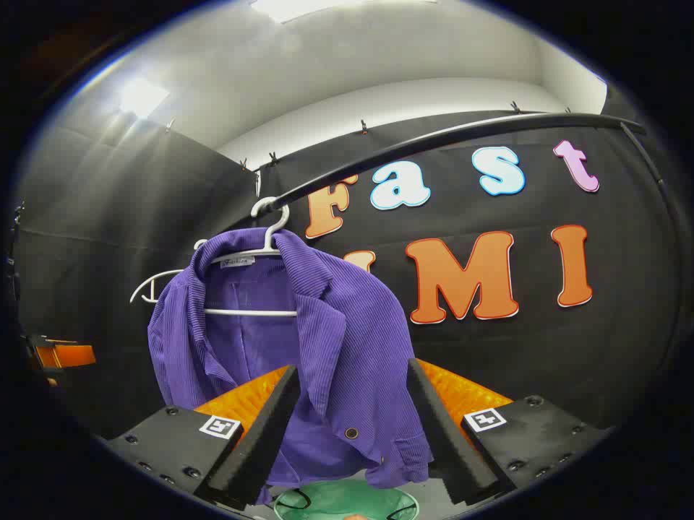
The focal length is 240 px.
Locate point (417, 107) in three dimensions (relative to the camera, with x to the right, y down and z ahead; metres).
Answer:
(0.567, -1.404, 1.406)

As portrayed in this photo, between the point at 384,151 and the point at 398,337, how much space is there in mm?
276

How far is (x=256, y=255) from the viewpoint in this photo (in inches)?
13.19

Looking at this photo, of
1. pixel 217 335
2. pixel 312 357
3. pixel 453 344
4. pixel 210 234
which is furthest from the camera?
pixel 210 234

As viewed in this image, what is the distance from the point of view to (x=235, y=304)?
0.32 meters

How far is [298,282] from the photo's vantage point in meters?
0.30

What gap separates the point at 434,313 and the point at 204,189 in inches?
46.64

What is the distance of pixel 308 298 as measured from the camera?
291mm

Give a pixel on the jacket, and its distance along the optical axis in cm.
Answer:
(176, 332), 26.3 cm

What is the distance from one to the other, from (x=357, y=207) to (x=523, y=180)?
2.448ft

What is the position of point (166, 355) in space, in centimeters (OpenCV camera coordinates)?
(-27.9, 16.5, 24.4)

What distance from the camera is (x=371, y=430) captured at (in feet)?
0.85

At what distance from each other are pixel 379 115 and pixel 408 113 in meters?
0.24

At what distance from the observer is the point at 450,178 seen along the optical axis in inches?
32.61

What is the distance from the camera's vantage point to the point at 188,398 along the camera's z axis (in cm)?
22.5

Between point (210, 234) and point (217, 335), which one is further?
point (210, 234)

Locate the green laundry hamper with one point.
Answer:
(344, 502)

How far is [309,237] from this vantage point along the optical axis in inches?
40.82

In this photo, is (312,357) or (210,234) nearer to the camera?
(312,357)
